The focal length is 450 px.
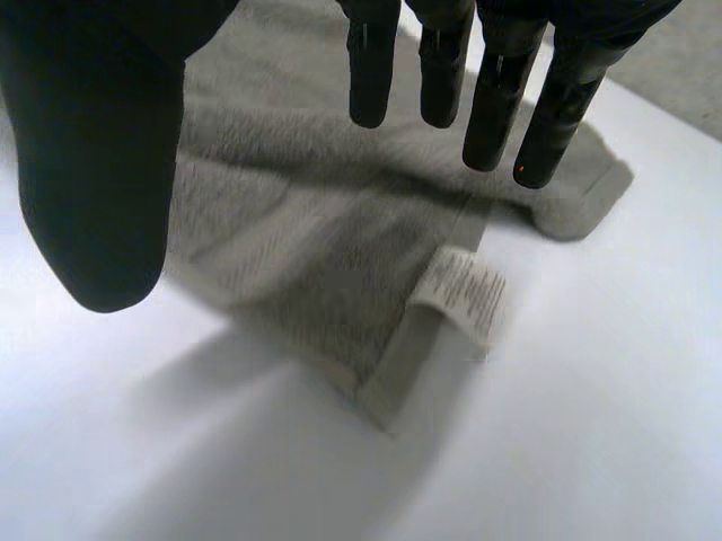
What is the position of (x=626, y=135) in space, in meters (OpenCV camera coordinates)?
(0.314, -0.153, 0.513)

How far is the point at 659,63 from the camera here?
567mm

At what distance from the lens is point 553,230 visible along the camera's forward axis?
359 millimetres

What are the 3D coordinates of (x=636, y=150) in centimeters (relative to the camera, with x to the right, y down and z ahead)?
(31.5, -13.1, 49.6)

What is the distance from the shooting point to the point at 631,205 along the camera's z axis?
16.21 inches

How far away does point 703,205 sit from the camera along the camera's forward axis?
443 mm

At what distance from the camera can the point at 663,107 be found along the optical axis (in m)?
0.584

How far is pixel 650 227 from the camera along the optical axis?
39.1cm

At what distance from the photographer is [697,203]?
0.444 meters

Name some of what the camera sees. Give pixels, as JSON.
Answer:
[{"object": "white label", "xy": [463, 295]}]

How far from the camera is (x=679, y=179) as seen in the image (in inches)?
18.59
